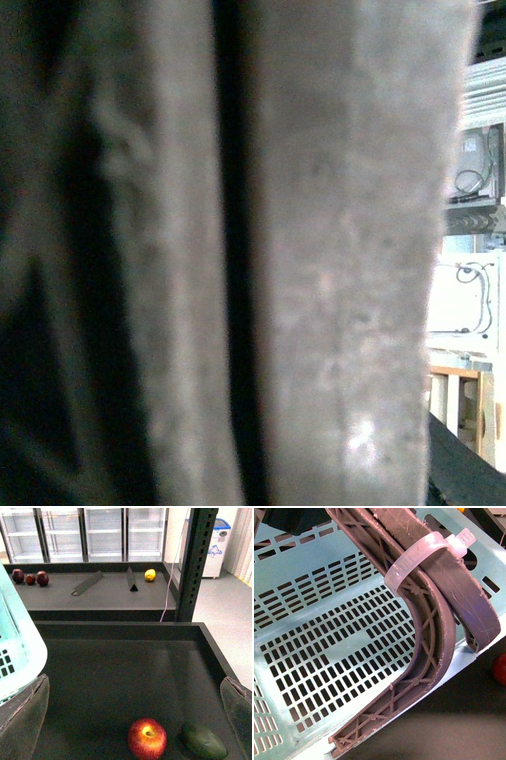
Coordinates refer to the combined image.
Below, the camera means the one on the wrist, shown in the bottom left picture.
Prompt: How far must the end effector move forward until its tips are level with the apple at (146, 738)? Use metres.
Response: 0.187 metres

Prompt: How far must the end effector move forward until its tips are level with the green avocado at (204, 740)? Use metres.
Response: 0.189 metres

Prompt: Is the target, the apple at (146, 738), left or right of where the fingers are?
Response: Right

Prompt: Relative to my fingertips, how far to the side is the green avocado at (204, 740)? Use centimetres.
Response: Right: 17.2 centimetres

